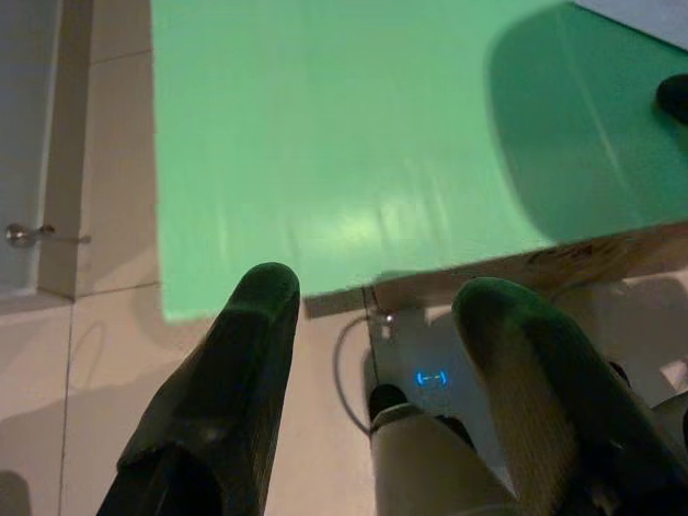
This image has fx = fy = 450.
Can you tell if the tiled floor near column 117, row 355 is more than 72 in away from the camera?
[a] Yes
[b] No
[b]
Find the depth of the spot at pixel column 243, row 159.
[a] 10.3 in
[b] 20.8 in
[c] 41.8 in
[a]
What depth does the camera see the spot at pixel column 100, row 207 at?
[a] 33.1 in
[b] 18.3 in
[a]
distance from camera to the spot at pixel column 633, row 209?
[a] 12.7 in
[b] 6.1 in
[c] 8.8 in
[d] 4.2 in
[c]
